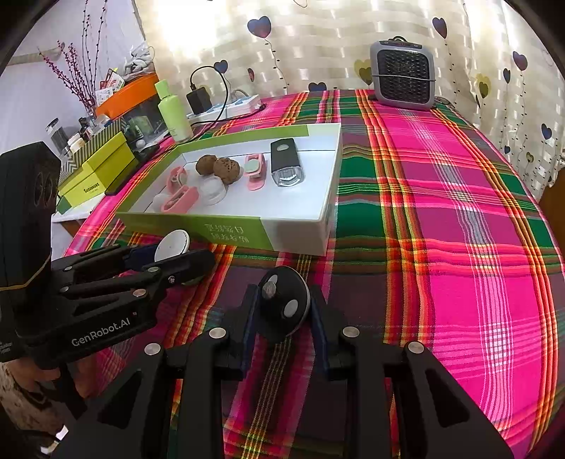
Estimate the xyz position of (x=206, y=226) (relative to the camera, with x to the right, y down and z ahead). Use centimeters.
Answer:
(-5.7, -0.8, 16.0)

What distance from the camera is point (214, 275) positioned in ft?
0.521

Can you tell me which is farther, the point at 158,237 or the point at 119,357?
the point at 158,237

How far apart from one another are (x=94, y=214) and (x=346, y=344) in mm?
492

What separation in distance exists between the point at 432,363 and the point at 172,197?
253mm

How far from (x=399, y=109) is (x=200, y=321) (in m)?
0.427

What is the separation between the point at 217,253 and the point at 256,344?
0.271 feet

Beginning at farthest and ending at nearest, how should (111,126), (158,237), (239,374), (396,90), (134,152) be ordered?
(134,152) > (111,126) > (396,90) > (158,237) > (239,374)

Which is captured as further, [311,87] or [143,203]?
[311,87]

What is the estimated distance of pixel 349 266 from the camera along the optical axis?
0.448 ft

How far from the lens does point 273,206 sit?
191 mm

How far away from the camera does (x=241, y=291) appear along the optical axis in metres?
0.144

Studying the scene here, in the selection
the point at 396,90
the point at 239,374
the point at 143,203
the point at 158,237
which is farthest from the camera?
the point at 396,90

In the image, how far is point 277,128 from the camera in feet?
0.744

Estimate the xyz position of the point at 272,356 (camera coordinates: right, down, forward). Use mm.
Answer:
(-5, 68, 111)

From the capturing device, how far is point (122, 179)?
1.202 ft

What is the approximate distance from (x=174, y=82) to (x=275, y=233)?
69.9cm

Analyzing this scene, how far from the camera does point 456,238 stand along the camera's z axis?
12.5 cm

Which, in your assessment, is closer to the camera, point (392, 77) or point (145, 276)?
point (145, 276)

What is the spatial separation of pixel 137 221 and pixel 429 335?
26.8 centimetres

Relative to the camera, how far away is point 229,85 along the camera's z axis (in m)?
0.532

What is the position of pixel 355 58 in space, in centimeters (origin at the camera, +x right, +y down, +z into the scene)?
(18.7, -44.7, 38.4)

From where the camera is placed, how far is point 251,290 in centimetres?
11.2
